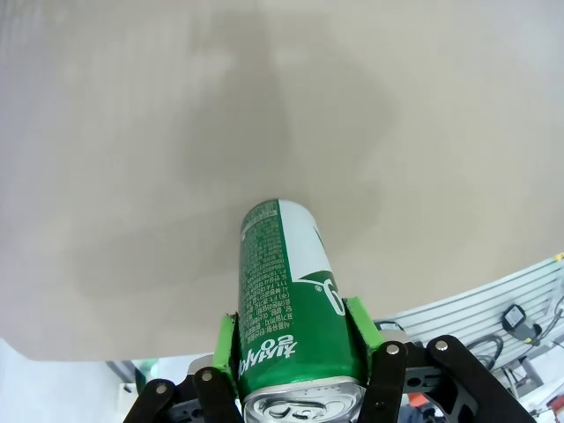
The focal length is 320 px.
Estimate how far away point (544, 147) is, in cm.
21.0
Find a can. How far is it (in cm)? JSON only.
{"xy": [302, 374], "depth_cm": 10.0}
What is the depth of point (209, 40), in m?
0.151
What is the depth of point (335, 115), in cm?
18.1
